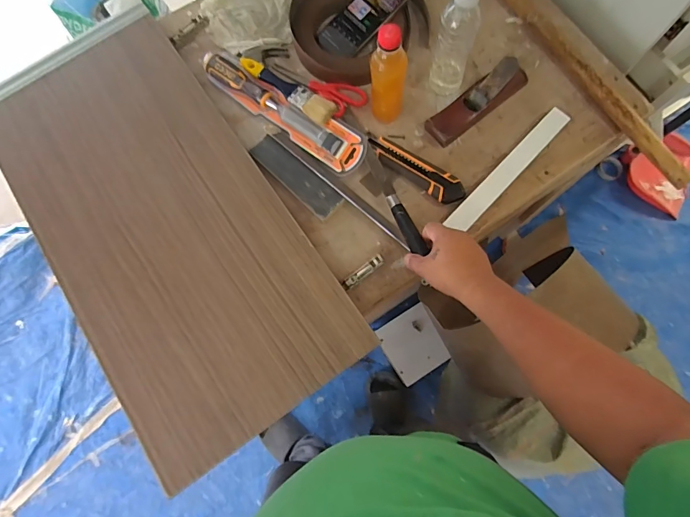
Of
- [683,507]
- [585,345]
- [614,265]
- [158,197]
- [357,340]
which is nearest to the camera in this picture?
[683,507]

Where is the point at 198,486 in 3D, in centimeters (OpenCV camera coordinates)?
(-44.5, 69.8, 128.4)

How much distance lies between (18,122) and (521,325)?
83.1 cm

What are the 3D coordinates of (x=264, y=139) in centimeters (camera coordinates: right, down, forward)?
(-13.0, -19.6, 66.0)

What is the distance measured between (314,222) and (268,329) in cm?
17.6

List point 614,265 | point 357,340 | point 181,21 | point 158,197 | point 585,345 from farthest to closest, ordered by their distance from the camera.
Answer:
point 614,265 → point 181,21 → point 158,197 → point 357,340 → point 585,345

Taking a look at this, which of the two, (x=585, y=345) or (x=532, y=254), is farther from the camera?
(x=532, y=254)

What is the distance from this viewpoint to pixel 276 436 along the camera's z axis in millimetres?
1249

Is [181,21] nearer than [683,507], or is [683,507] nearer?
[683,507]

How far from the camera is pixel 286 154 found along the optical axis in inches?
25.94

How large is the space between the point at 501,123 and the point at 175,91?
54.7 cm

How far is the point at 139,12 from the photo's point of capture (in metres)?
0.75

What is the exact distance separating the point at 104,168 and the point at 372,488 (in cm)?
61.3

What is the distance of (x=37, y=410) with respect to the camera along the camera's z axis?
1.35 metres

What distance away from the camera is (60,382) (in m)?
1.36

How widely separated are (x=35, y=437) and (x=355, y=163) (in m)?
1.40

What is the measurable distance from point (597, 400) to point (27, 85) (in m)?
0.95

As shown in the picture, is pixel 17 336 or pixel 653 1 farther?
pixel 17 336

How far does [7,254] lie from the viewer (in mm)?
1453

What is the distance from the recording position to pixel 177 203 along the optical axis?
2.071ft

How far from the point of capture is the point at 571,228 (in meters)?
1.38

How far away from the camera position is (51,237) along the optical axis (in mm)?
644

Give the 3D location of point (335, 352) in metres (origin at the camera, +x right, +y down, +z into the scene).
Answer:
(-0.011, 0.130, 0.564)
